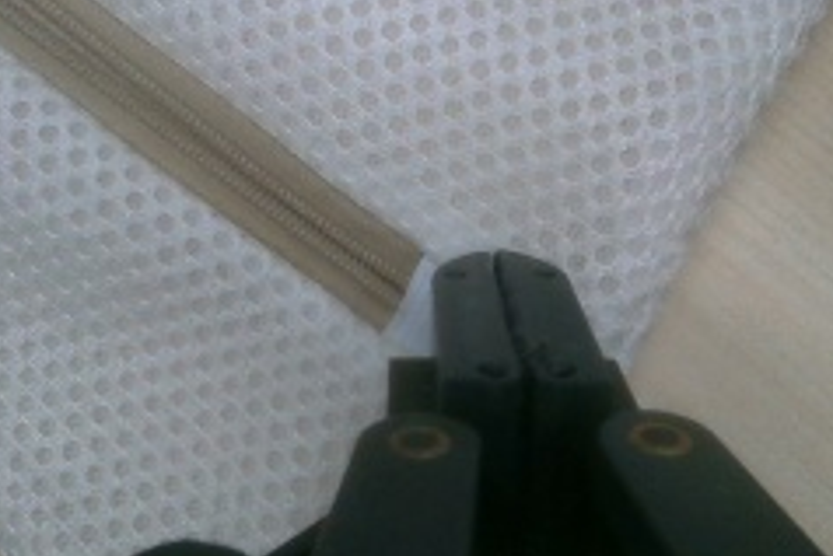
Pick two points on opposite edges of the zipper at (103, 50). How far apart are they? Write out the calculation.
Physical size ≈ 1.3 cm
Endpoints: (69, 95), (122, 26)
Size in the image = √((122 − 69)² + (95 − 26)²) = 87 px
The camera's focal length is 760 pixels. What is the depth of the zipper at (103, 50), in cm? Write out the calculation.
Distance from the camera = focal length × physical size ÷ size in the image = 760 × 1.3 ÷ 87 = 11.4 cm
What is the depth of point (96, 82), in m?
0.106
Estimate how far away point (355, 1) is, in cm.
10.2
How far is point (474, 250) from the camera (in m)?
0.097
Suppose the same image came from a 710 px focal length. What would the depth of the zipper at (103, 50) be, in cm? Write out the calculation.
Distance from the camera = focal length × physical size ÷ size in the image = 710 × 1.3 ÷ 87 = 10.6 cm
